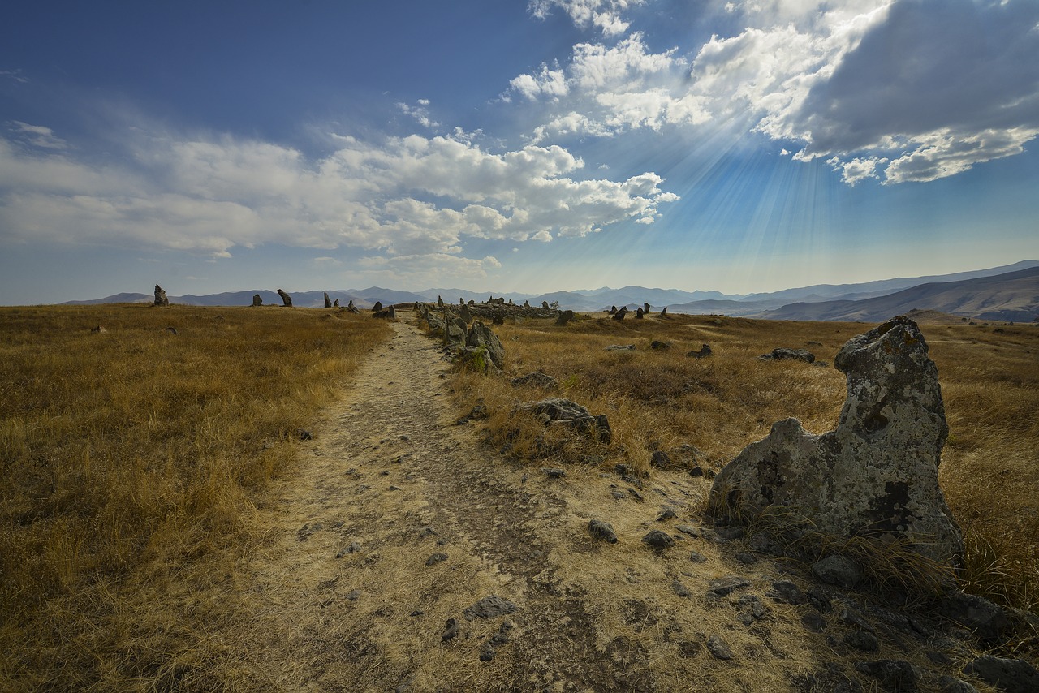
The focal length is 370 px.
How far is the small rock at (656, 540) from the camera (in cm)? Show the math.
Edge pixels: (647, 533), (671, 546)
True span ≈ 32.0 cm
Span in the image = √((671 − 647)² + (546 − 533)²) = 27 px
Depth = focal length × true span ÷ span in the image = 370 × 32.0 ÷ 27 = 438.5 cm
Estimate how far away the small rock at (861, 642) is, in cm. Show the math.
Edge pixels: (845, 636), (878, 647)
True span ≈ 27.5 cm
Span in the image = √((878 − 845)² + (647 − 636)²) = 35 px
Depth = focal length × true span ÷ span in the image = 370 × 27.5 ÷ 35 = 290.7 cm
